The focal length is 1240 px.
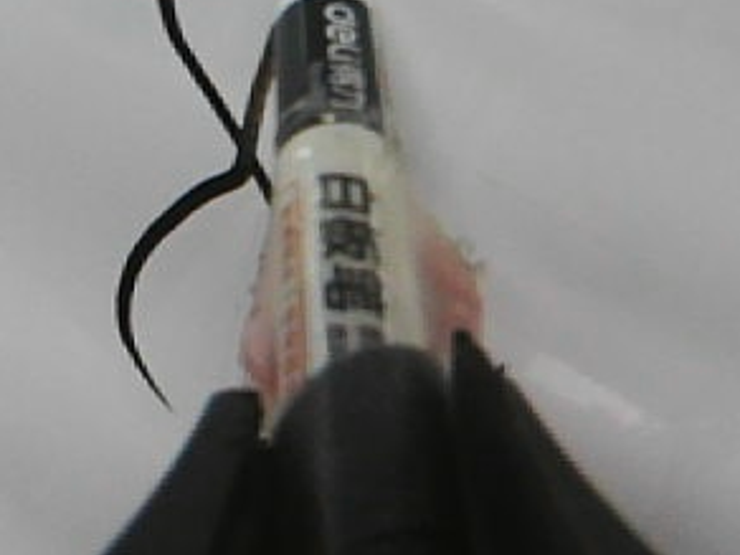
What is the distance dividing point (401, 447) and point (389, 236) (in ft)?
0.125

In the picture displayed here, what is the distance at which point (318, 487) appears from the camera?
0.095m

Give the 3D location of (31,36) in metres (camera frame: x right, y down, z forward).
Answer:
(-0.063, -0.045, 0.230)

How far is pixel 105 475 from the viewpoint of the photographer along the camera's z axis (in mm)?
286

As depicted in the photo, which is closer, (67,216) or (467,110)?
(467,110)

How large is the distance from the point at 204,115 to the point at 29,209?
0.054m

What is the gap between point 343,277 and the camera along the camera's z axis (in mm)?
127

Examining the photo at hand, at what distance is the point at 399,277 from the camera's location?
13.0cm

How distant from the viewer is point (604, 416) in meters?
0.214

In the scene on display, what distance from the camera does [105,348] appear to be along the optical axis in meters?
0.264

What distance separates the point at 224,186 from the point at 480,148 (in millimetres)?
53

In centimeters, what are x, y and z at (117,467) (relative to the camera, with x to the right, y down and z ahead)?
(-5.6, 4.2, 28.2)

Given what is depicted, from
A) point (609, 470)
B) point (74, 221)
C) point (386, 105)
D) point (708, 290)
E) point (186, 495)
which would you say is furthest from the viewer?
point (74, 221)

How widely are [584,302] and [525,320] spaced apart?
12 millimetres

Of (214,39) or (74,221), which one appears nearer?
(214,39)

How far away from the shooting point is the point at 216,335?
9.75 inches

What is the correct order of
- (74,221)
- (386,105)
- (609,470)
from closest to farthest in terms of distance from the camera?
(386,105)
(609,470)
(74,221)

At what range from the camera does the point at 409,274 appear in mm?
133

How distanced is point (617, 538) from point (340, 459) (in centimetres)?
2.3

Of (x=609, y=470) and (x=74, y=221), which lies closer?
(x=609, y=470)

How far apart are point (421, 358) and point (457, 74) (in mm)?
84

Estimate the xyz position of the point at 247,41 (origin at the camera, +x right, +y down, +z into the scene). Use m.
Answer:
(-0.021, -0.040, 0.208)

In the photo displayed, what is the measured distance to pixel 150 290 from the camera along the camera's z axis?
24.9cm
